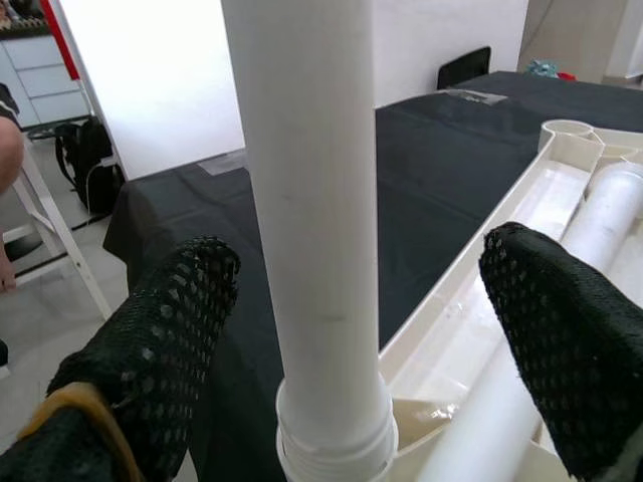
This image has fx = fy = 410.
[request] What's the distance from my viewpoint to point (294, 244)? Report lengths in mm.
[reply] 116 mm.
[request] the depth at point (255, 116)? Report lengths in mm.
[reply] 104 mm.
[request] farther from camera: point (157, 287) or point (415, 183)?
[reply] Point (415, 183).
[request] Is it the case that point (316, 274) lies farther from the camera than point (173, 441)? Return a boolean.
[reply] True
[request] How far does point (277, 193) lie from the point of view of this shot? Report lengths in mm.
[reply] 112 mm.
